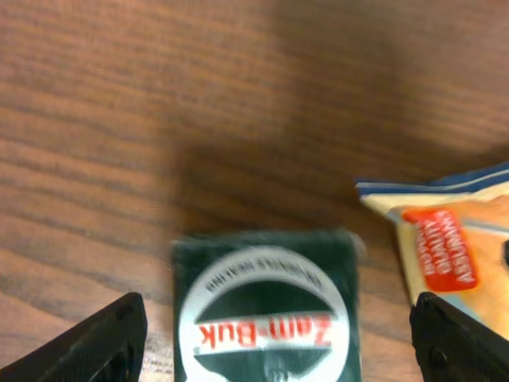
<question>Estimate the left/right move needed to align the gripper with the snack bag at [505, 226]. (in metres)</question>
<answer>0.074 metres to the right</answer>
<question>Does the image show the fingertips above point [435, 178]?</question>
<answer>no</answer>
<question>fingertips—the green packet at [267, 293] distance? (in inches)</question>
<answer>0.7 inches</answer>
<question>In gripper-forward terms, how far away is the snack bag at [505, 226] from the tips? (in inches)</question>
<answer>0.9 inches</answer>
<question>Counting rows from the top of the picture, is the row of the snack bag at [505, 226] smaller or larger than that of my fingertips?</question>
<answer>smaller</answer>
